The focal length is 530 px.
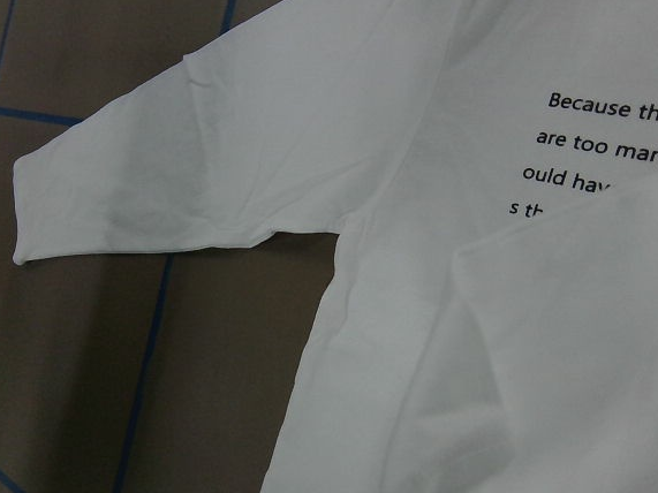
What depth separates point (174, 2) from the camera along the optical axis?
1.713 feet

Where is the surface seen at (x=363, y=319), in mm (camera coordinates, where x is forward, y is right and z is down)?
(371, 24, 51)

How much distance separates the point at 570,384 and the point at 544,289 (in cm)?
5.2

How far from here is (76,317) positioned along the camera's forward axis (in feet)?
1.81

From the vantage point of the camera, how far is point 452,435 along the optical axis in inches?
9.11

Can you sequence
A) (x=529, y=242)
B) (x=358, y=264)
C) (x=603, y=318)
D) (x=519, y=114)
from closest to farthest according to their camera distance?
1. (x=603, y=318)
2. (x=529, y=242)
3. (x=519, y=114)
4. (x=358, y=264)

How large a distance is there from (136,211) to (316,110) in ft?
0.70

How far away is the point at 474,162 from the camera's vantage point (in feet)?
1.12

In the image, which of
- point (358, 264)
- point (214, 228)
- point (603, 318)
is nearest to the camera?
point (603, 318)

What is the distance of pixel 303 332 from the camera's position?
0.40 m

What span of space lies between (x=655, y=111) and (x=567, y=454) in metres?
0.19

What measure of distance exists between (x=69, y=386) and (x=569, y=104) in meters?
0.52

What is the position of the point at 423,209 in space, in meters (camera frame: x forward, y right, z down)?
(0.357, 0.064, -0.025)

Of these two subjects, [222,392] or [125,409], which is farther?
[125,409]

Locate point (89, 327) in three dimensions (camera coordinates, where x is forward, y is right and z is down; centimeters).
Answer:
(53.9, -24.0, 8.1)

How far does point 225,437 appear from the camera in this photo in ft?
1.40

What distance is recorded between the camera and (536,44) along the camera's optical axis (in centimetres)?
32.9

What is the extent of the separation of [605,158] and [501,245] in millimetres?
76

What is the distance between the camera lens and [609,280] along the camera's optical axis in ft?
0.90

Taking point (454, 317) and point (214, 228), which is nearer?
point (454, 317)

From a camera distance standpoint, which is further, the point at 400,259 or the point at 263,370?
the point at 263,370

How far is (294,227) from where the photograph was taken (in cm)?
41.0

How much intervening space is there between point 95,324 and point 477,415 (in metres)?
0.42
